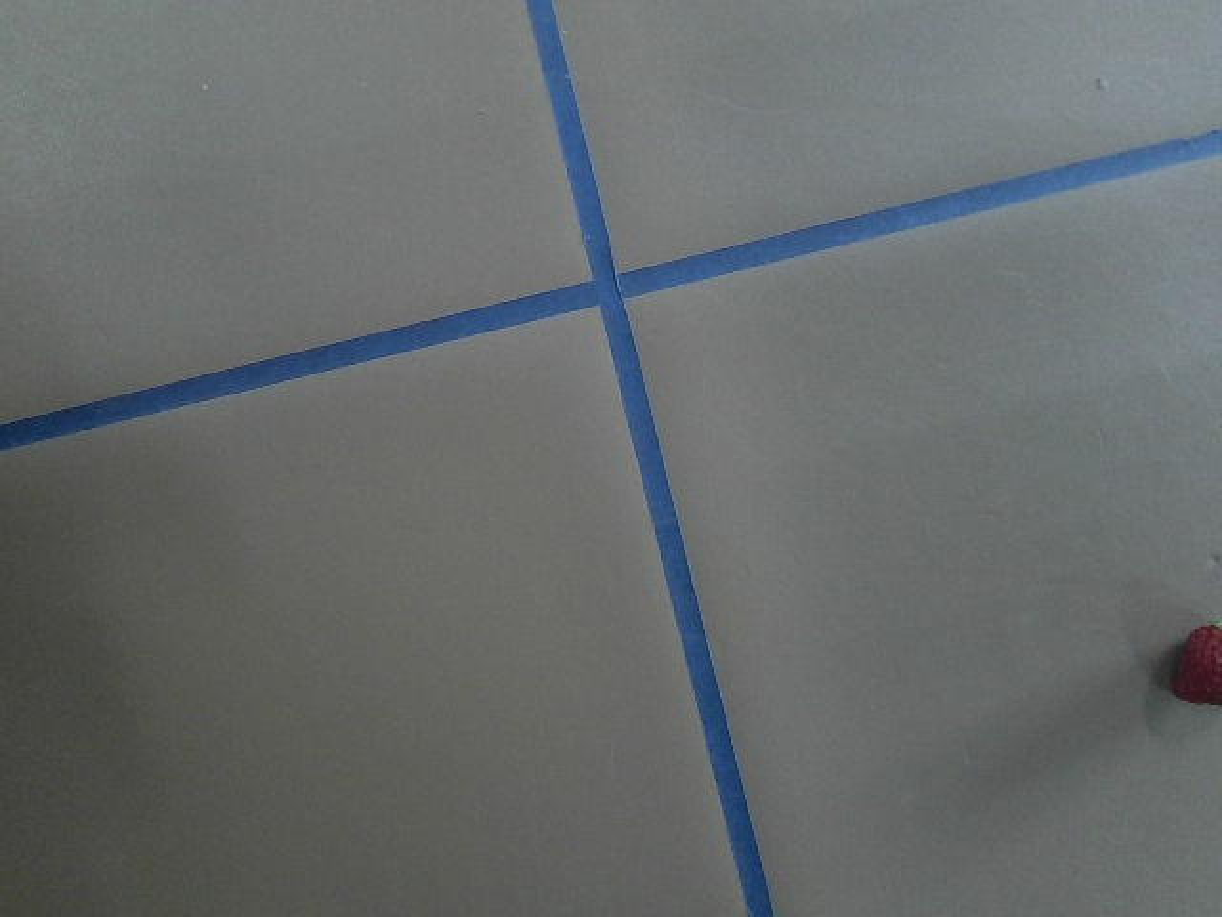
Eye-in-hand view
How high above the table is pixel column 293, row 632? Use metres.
0.00 m
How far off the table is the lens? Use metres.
0.35 m
